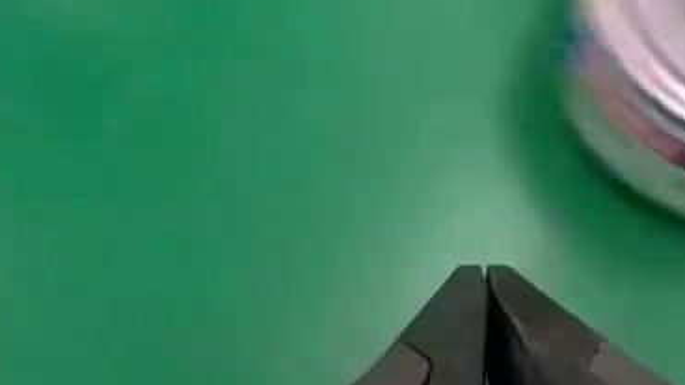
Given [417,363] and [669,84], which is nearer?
[417,363]

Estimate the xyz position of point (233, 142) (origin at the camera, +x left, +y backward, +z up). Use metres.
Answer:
(0.024, -0.144, 0.012)

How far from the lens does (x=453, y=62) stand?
15.6cm

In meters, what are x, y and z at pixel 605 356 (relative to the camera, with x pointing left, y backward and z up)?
(-0.031, -0.066, -0.019)

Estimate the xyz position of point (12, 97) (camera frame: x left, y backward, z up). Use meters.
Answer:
(0.072, -0.146, 0.021)

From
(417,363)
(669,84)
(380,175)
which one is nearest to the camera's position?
(417,363)

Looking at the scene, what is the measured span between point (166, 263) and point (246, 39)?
2.36 inches

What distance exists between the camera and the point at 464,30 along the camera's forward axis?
0.16 m

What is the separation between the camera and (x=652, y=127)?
112mm

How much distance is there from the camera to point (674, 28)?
4.52 inches

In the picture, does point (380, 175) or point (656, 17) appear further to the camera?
point (380, 175)

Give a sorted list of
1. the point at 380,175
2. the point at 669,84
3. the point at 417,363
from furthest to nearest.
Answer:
the point at 380,175 > the point at 669,84 > the point at 417,363

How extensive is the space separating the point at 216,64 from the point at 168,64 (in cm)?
1.1

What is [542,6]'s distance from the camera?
16.6 cm

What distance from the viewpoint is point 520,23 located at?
16.3 cm

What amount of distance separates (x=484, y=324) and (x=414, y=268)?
0.06 metres

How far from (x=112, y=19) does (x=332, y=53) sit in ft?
0.17

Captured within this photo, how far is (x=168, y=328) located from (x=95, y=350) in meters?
0.01

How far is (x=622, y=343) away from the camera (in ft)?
0.42

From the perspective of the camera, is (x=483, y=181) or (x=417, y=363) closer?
(x=417, y=363)

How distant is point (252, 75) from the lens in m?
0.15

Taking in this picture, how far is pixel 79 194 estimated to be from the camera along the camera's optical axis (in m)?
0.14

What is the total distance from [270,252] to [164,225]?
0.02 m
